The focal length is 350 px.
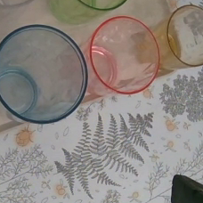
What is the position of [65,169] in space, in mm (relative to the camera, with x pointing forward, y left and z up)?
(438, 46, -87)

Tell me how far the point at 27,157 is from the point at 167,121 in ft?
0.68

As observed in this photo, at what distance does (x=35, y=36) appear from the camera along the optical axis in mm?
311

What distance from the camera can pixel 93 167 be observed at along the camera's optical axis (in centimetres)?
45.5

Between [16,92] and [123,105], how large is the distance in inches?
5.80

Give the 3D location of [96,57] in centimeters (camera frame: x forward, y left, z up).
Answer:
(45.2, 0.7, 5.5)

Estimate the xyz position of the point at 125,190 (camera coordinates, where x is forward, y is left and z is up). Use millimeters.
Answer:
(471, -33, -120)

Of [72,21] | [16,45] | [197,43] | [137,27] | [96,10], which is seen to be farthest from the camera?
[197,43]

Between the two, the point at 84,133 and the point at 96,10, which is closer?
the point at 96,10

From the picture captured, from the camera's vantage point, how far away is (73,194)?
1.442 feet

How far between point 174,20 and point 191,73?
100mm

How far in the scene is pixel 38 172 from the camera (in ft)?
1.39

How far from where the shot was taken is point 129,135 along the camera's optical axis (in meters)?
0.48

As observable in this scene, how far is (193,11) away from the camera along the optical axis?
0.45 m

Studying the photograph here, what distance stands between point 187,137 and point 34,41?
0.952 feet

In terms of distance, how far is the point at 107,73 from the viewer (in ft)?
1.50

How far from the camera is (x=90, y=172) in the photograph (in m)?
0.45

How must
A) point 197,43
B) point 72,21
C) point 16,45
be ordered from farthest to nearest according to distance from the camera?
point 197,43
point 72,21
point 16,45

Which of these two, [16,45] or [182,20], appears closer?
[16,45]

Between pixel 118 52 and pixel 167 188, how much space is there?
20.3 cm

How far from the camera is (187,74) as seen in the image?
1.738 feet

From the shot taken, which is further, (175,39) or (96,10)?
(175,39)

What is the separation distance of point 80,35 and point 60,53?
0.14m
